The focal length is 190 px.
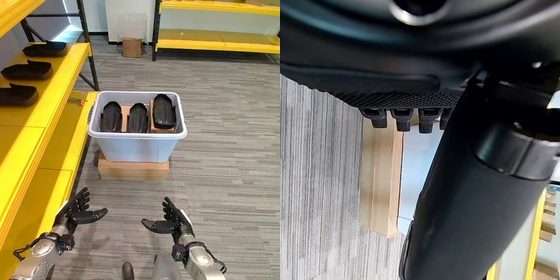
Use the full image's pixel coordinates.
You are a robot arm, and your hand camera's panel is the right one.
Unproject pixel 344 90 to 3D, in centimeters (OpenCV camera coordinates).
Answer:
(-2.8, -1.8, 6.9)

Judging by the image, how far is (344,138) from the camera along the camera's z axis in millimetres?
779

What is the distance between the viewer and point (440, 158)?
70 mm

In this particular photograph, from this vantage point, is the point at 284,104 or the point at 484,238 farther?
the point at 284,104

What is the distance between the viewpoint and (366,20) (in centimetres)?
4.3

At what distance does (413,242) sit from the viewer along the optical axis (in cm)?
8.2

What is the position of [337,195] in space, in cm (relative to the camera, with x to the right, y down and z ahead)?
(-35.1, 23.7, 79.9)

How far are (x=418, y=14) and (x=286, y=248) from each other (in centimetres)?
89.5

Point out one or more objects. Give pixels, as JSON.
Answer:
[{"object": "cardboard slab", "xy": [380, 181]}]

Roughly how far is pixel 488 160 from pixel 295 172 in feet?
2.492

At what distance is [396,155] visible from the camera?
2.543ft

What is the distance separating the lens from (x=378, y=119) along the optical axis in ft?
0.548

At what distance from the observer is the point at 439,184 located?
69mm

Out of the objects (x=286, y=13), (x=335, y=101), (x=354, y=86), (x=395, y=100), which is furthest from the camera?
(x=335, y=101)

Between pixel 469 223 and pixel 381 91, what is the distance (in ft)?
0.191

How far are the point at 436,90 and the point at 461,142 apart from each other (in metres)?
0.020

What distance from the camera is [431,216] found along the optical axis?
0.237ft
